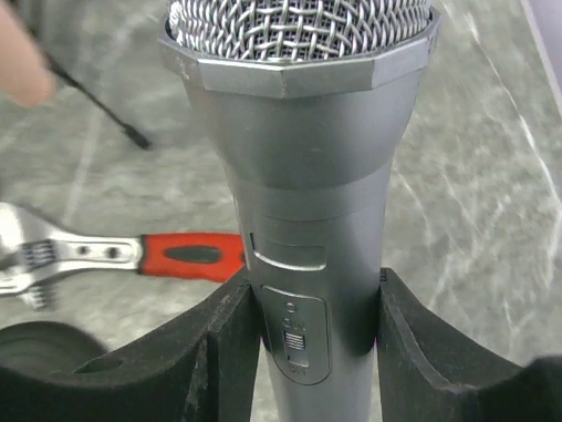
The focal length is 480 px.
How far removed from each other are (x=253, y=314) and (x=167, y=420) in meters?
0.060

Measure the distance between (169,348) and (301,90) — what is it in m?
0.049

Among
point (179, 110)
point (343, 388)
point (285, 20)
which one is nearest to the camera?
point (285, 20)

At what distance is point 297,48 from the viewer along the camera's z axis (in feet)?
0.230

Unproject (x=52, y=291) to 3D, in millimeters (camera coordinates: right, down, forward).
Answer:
(-161, 57, 359)

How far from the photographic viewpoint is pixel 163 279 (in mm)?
364

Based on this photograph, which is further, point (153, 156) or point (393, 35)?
point (153, 156)

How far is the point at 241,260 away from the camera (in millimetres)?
354

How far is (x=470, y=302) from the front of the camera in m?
0.368

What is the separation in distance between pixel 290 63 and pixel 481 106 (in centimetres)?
39.0

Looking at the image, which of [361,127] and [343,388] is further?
[343,388]

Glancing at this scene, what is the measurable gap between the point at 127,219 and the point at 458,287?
10.28 inches

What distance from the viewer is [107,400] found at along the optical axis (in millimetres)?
50

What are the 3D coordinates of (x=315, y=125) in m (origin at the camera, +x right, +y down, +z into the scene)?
(0.006, -0.014, 0.077)

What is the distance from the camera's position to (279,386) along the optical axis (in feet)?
0.464

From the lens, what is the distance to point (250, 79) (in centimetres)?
7.2

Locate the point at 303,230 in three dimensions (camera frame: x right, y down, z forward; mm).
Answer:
(5, 4, 98)

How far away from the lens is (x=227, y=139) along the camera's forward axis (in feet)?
0.282

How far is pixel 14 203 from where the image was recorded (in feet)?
1.222

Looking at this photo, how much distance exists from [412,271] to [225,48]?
32.7cm

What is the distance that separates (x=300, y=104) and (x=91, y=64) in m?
0.375

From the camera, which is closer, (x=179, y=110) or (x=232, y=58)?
(x=232, y=58)

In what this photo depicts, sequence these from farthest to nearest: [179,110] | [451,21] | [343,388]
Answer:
[451,21]
[179,110]
[343,388]
